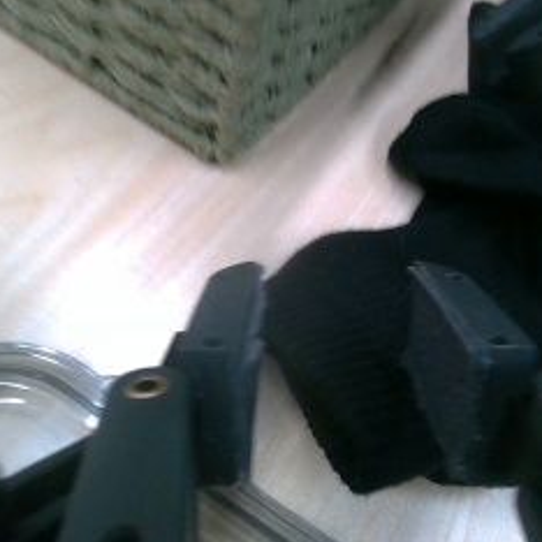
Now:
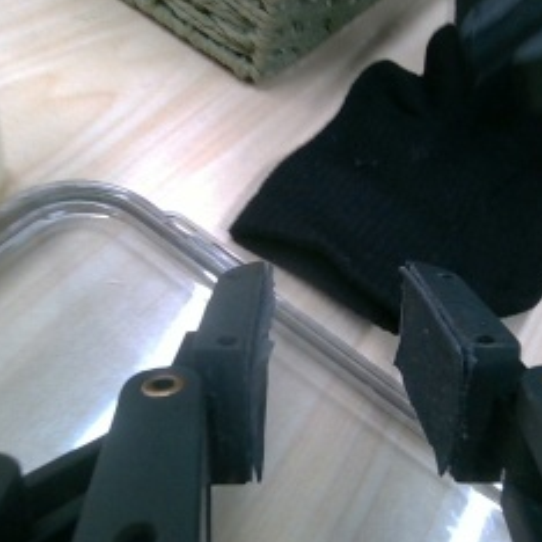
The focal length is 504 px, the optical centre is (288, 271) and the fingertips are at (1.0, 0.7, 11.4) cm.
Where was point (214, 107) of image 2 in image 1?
[171, 202]
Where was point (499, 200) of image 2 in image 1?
out of view
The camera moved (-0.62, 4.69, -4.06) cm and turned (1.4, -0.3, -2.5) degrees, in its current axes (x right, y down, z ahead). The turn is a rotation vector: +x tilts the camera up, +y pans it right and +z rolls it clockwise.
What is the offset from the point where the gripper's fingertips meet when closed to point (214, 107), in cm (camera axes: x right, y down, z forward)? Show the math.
Match in image 1: (171, 202)
Lens distortion: small
Without the rotation = (171, 202) rotated by (-1.4, 0.3, 2.5) degrees = (177, 210)
Shift in y = 210 - 107 = 103 px
Pixels from centre = 210 - 271 = -61 px
Depth = (focal length * move down - pixels from centre * move ahead) / shift = (504 * 4.69 - (-61) * (-4.06)) / 103 = (2363.76 - 247.66) / 103 = 2116.1 / 103 = 20.5 cm
Right of the camera = (x - centre x) * depth / focal length = (214 - 288) * 20.5 / 504 = -3.0 cm
Down from the camera = (y - centre y) * depth / focal length = (107 - 271) * 20.5 / 504 = -6.7 cm
Offset = (right, down, depth) - fingertips = (-3.0, -6.7, 20.5) - (1.0, 0.7, 11.4) = (-4.0, -7.4, 9.1) cm
Between the fingers? no
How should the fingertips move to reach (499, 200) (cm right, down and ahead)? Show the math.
Match in image 1: out of view, so can't triangulate
Estimated depth ≈ 21.5 cm
Right of the camera = (x - centre x) * depth / focal length = (499 - 288) * 21.5 / 504 = 9.0 cm
Down from the camera = (y - centre y) * depth / focal length = (200 - 271) * 21.5 / 504 = -3.0 cm
Offset = (right, down, depth) - fingertips = (9.0, -3.0, 21.5) - (1.0, 0.7, 11.4) = (8.0, -3.7, 10.1) cm
Between the fingers? no
